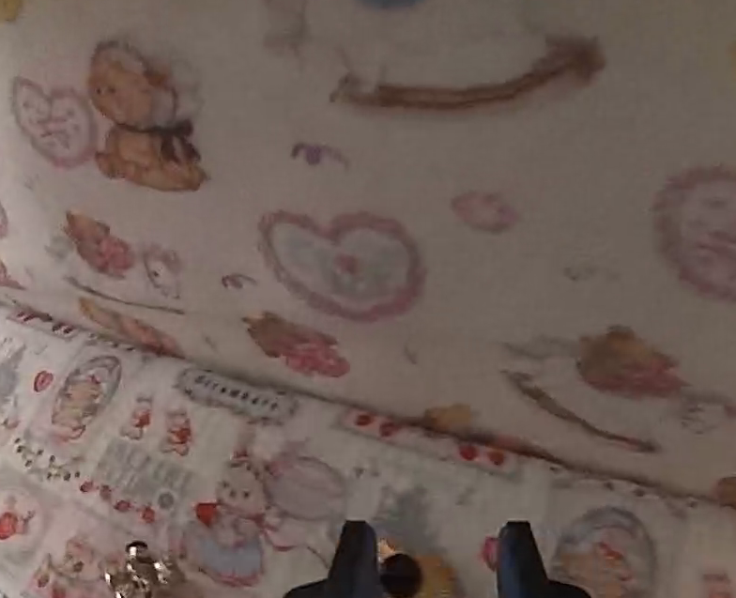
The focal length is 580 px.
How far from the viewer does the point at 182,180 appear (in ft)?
0.366

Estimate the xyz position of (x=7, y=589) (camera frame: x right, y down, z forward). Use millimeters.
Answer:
(-116, 83, 136)

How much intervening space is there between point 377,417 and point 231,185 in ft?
0.264

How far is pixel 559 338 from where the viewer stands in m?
0.105

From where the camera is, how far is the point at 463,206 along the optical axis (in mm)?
90

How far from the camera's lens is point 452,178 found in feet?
0.285

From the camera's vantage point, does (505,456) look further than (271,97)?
Yes

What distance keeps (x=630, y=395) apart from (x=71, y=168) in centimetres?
13.4

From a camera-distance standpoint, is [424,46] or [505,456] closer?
[424,46]

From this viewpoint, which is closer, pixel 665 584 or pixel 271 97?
pixel 271 97

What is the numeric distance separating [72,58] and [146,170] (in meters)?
0.030

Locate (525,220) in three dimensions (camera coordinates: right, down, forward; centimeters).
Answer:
(2.4, -1.3, 8.7)

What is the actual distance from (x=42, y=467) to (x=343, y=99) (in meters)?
0.158

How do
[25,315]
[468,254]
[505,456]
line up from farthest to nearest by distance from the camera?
1. [25,315]
2. [505,456]
3. [468,254]

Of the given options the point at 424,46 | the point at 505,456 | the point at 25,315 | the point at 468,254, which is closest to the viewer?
the point at 424,46

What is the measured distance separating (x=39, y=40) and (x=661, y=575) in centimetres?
18.3

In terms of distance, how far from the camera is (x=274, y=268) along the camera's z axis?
4.86 inches

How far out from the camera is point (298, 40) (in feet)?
0.254

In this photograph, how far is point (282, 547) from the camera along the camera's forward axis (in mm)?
138

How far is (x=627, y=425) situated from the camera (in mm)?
116

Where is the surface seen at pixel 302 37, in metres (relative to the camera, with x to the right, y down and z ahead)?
(-0.010, -0.038, 0.077)

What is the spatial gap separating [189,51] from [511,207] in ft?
0.190

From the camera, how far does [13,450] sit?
173 millimetres
